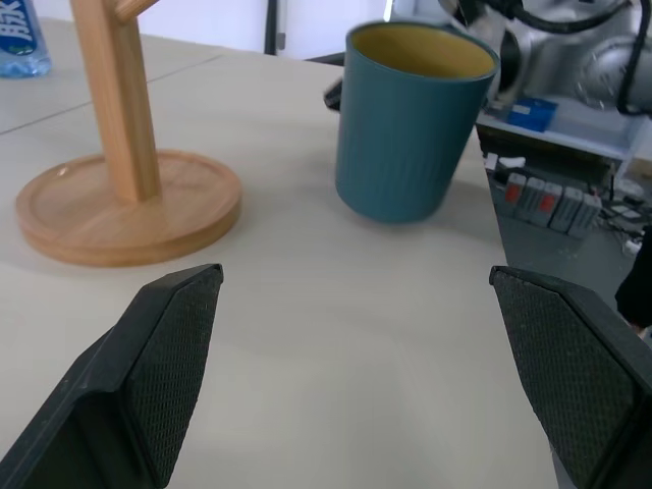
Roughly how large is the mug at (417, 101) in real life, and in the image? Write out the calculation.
True size ≈ 11.9 cm
Opposite edges: (406, 221), (425, 24)
Apparent size = √((425 − 406)² + (221 − 24)²) = 198 px
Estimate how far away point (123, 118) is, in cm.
21.4
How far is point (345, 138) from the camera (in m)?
0.237
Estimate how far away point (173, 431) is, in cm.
7.3
